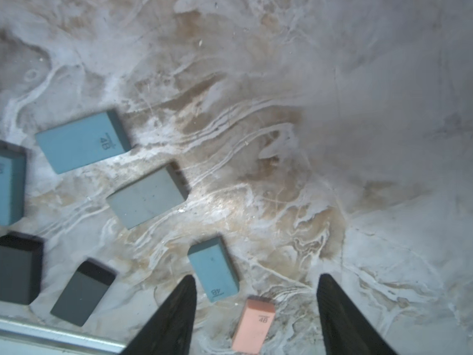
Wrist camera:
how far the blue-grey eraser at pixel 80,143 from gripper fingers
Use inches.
5.0 inches
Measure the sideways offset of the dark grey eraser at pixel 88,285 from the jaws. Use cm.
12.2 centimeters to the left
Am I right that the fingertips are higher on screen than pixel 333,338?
yes
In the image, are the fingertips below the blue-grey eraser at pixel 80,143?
yes
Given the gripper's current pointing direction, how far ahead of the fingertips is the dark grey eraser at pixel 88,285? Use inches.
1.4 inches
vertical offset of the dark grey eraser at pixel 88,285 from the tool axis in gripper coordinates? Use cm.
5.1 centimeters down
